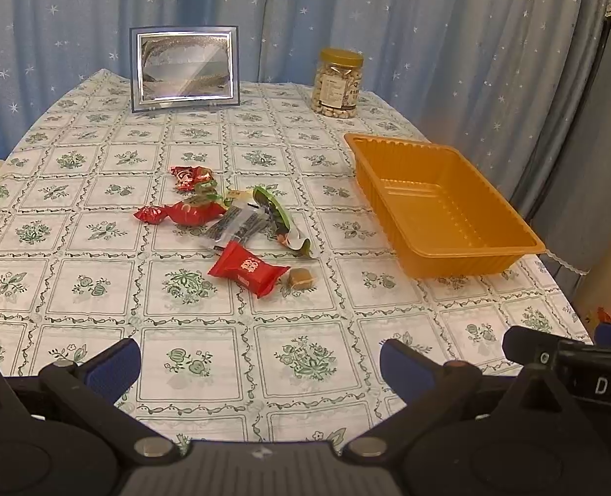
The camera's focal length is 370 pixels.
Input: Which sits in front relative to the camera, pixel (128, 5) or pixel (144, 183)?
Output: pixel (144, 183)
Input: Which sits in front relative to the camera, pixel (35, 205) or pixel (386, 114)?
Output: pixel (35, 205)
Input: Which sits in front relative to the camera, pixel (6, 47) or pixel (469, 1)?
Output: pixel (6, 47)
